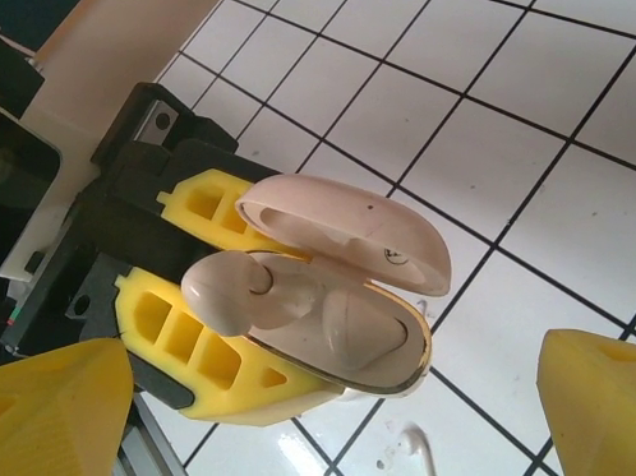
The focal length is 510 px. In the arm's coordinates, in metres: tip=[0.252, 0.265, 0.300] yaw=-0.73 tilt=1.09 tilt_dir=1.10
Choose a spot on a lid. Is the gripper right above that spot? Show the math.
Lid: pixel (339, 221)
Spot straight below the gripper: (370, 377)
Offset right in the picture ≈ 0.002 m
Offset up in the picture ≈ 0.029 m
Picture right, in the arm's axes = (cos(yaw), sin(yaw)) = (cos(-0.73), sin(-0.73)) = (0.745, -0.667)
Picture up, in the arm's axes = (-sin(yaw), cos(yaw)) = (0.667, 0.745)
Move = offset right · picture right + offset up · picture up = 0.002 · (0.745, -0.667) + 0.029 · (0.667, 0.745) = (0.021, 0.020) m
Goal = tip + move = (0.252, 0.265) + (0.021, 0.020) = (0.273, 0.285) m
Distance to move = √(0.021² + 0.020²) = 0.029 m
Lined up (within 0.02 m)? 0.029 ≥ 0.02, so no
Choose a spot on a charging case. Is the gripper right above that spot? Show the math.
Charging case: pixel (362, 239)
Spot straight below the gripper: (370, 377)
Offset right in the picture ≈ 0.006 m
Offset up in the picture ≈ 0.025 m
Picture right, in the arm's axes = (cos(yaw), sin(yaw)) = (cos(-0.73), sin(-0.73)) = (0.745, -0.667)
Picture up, in the arm's axes = (-sin(yaw), cos(yaw)) = (0.667, 0.745)
Move = offset right · picture right + offset up · picture up = 0.006 · (0.745, -0.667) + 0.025 · (0.667, 0.745) = (0.021, 0.015) m
Goal = tip + move = (0.252, 0.265) + (0.021, 0.015) = (0.273, 0.280) m
Distance to move = √(0.021² + 0.015²) = 0.026 m
Lined up (within 0.02 m)? 0.026 ≥ 0.02, so no
